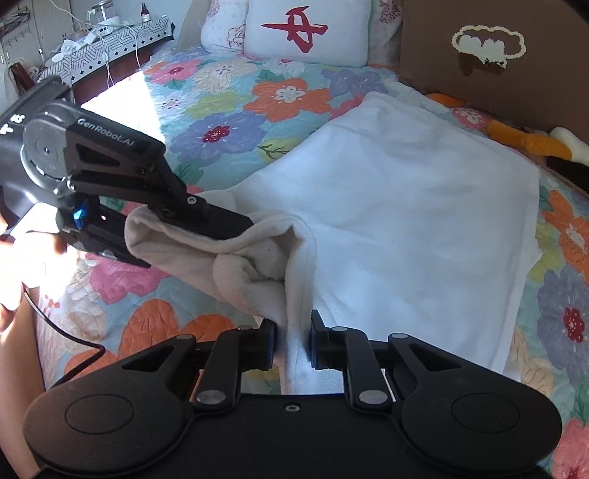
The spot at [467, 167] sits 11.3 in from the camera.
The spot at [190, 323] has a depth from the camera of 8.6 in.
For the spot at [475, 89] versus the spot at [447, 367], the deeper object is the spot at [475, 89].
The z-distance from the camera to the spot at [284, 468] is 1.5 in.
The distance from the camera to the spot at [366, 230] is 9.9 in.
